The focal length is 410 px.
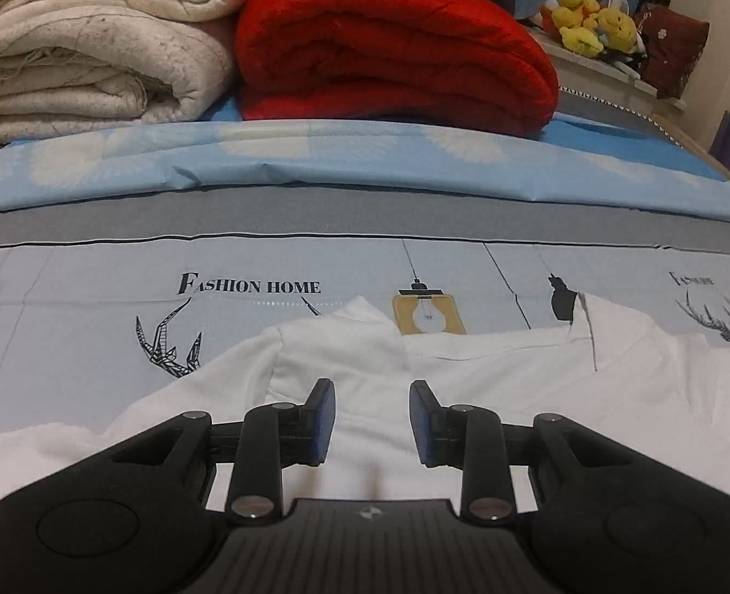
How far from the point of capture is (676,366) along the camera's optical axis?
33.6 cm

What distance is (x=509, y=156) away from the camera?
56.2cm

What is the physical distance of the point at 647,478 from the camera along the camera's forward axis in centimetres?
5.9

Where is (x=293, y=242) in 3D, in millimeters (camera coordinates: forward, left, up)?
(385, 69, 53)

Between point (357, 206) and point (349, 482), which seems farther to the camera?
point (357, 206)

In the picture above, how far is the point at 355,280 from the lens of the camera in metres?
0.360

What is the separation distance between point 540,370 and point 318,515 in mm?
302

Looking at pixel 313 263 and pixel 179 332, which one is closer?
pixel 179 332

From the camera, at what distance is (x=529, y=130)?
2.171ft

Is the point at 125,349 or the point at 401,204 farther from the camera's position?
the point at 401,204

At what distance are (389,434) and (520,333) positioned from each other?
0.524 feet

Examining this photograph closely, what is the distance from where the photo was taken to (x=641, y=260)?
464mm

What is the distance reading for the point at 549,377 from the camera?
12.29 inches

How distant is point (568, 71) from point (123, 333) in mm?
1361

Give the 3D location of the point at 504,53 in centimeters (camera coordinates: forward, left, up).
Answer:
(52.2, -21.7, 38.1)

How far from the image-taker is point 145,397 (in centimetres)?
23.1

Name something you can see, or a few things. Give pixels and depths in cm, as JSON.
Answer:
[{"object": "red blanket", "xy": [396, 47], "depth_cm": 50.7}, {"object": "pale blue sheet", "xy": [330, 167], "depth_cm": 46.0}, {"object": "printed bedcover", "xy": [112, 276], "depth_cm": 32.1}]

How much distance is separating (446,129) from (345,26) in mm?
222
